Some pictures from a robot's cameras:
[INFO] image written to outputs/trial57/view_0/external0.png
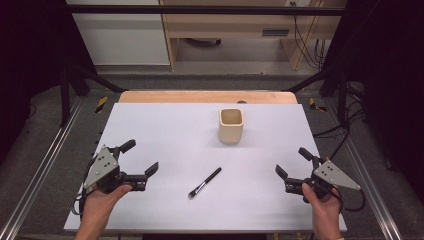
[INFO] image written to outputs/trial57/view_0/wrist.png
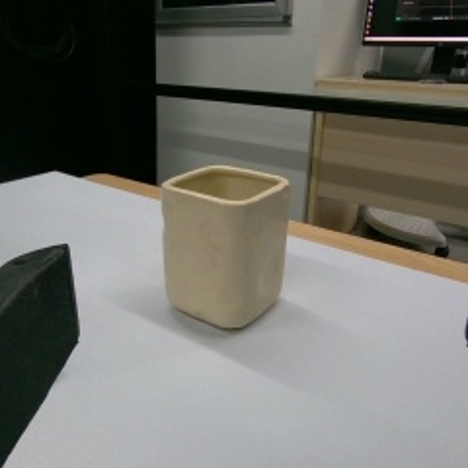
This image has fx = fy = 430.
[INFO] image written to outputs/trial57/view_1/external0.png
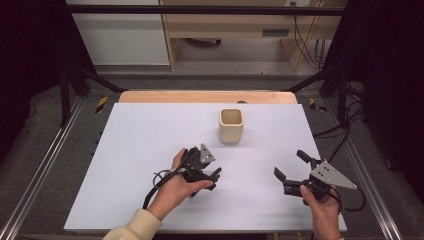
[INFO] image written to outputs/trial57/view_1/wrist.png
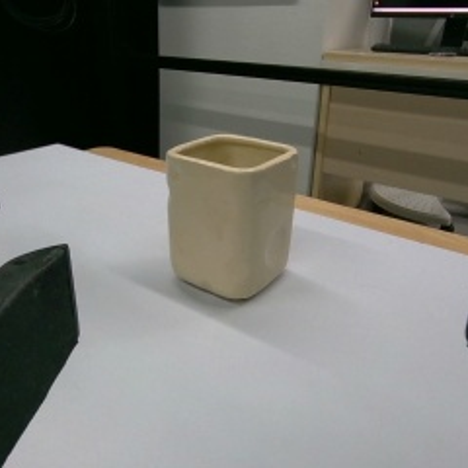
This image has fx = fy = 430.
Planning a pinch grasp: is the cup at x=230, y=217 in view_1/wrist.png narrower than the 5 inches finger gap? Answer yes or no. Yes.
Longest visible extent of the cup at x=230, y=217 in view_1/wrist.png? About 5.3 inches.
